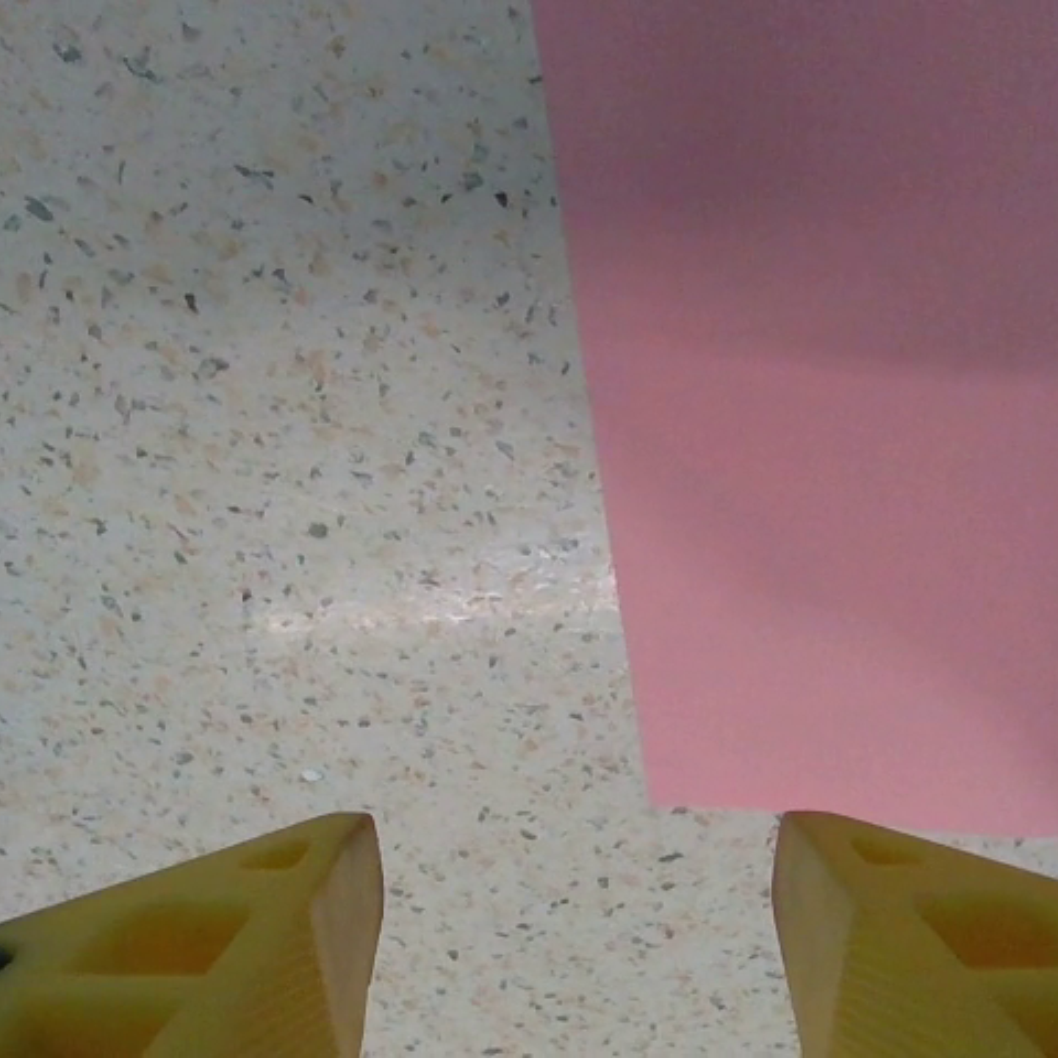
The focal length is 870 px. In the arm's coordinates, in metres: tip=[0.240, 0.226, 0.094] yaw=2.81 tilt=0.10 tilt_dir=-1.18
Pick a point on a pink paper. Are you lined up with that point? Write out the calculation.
Pink paper: at (891, 243)
Where the gripper would land: (601, 553)
Offset right in the picture ≈ 0.049 m
Offset up in the picture ≈ 0.058 m
Picture right, in the arm's axes = (cos(yaw), sin(yaw)) = (cos(2.81), sin(2.81)) = (-0.946, 0.326)
Picture up, in the arm's axes = (-sin(yaw), cos(yaw)) = (-0.326, -0.946)
Move = offset right × picture right + offset up × picture up = 0.049 × (-0.946, 0.326) + 0.058 × (-0.326, -0.946) = (-0.065, -0.039) m
Goal = tip + move = (0.240, 0.226) + (-0.065, -0.039) = (0.175, 0.187) m
Distance to move = √((-0.065)² + (-0.039)²) = 0.076 m
Lined up (within 0.02 m)? 0.076 ≥ 0.02, so no
